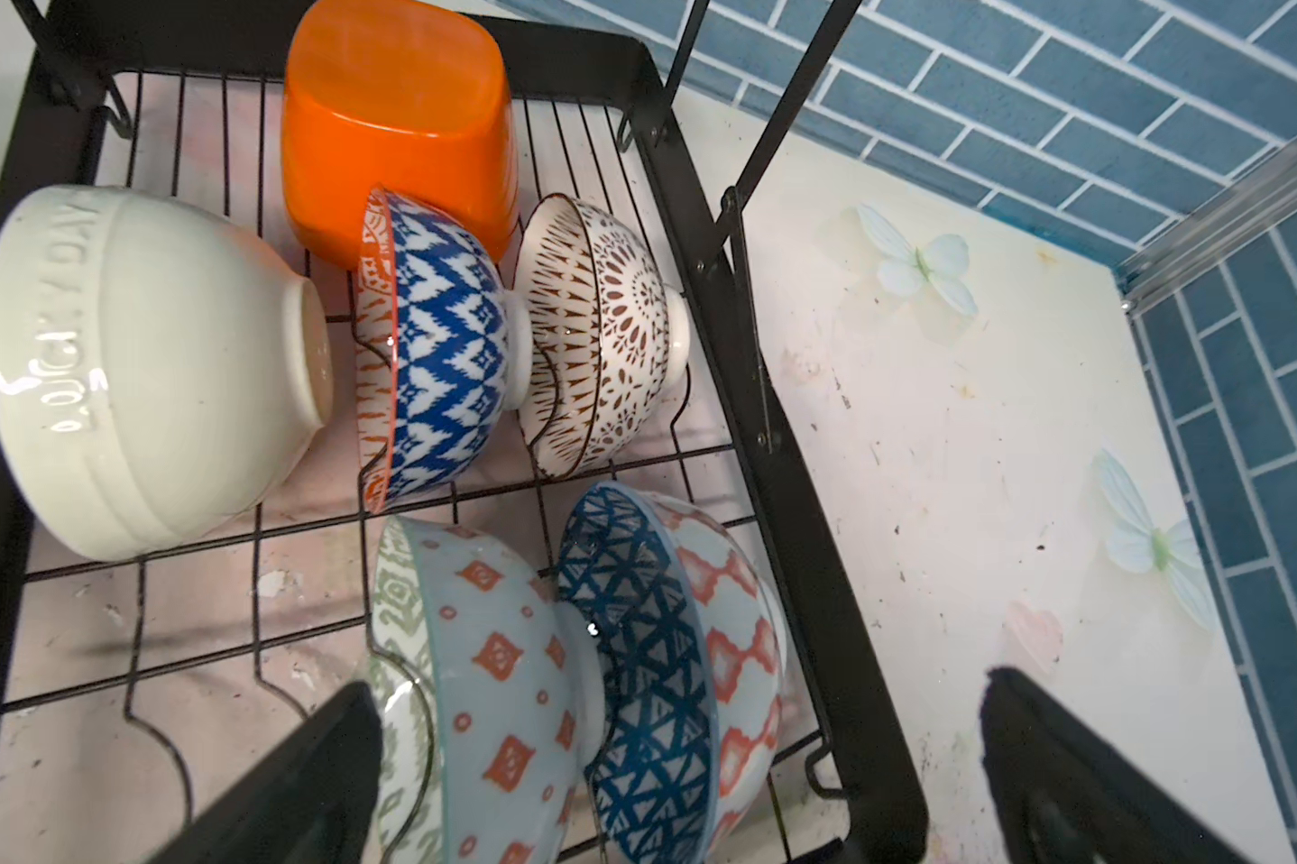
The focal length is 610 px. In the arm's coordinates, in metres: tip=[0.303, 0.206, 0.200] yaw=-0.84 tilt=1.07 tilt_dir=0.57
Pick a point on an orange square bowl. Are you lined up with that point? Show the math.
Orange square bowl: pixel (398, 86)
Going straight down, the gripper lands at: (578, 739)
Offset right in the picture ≈ -0.094 m
Offset up in the picture ≈ 0.217 m
Picture right, in the arm's axes = (cos(yaw), sin(yaw)) = (cos(-0.84), sin(-0.84)) = (0.667, -0.745)
Picture up, in the arm's axes = (-sin(yaw), cos(yaw)) = (0.745, 0.667)
Move = offset right × picture right + offset up × picture up = -0.094 × (0.667, -0.745) + 0.217 × (0.745, 0.667) = (0.099, 0.215) m
Target = tip + move = (0.303, 0.206) + (0.099, 0.215) = (0.402, 0.421) m
Distance to move = √(0.099² + 0.215²) = 0.237 m
Lined up (within 0.02 m)? 0.237 ≥ 0.02, so no
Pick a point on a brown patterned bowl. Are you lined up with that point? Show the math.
Brown patterned bowl: pixel (608, 315)
Going straight down, the gripper lands at: (578, 739)
Offset right in the picture ≈ -0.002 m
Offset up in the picture ≈ 0.121 m
Picture right, in the arm's axes = (cos(yaw), sin(yaw)) = (cos(-0.84), sin(-0.84)) = (0.667, -0.745)
Picture up, in the arm's axes = (-sin(yaw), cos(yaw)) = (0.745, 0.667)
Move = offset right × picture right + offset up × picture up = -0.002 × (0.667, -0.745) + 0.121 × (0.745, 0.667) = (0.089, 0.082) m
Target = tip + move = (0.303, 0.206) + (0.089, 0.082) = (0.392, 0.288) m
Distance to move = √(0.089² + 0.082²) = 0.121 m
Lined up (within 0.02 m)? 0.121 ≥ 0.02, so no
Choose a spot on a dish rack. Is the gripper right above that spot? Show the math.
Dish rack: pixel (139, 55)
Going straight down, the gripper lands at: (578, 739)
Offset right in the picture ≈ -0.232 m
Offset up in the picture ≈ 0.276 m
Picture right, in the arm's axes = (cos(yaw), sin(yaw)) = (cos(-0.84), sin(-0.84)) = (0.667, -0.745)
Picture up, in the arm's axes = (-sin(yaw), cos(yaw)) = (0.745, 0.667)
Move = offset right × picture right + offset up × picture up = -0.232 × (0.667, -0.745) + 0.276 × (0.745, 0.667) = (0.051, 0.357) m
Target = tip + move = (0.303, 0.206) + (0.051, 0.357) = (0.354, 0.563) m
Distance to move = √(0.051² + 0.357²) = 0.361 m
Lined up (within 0.02 m)? 0.361 ≥ 0.02, so no
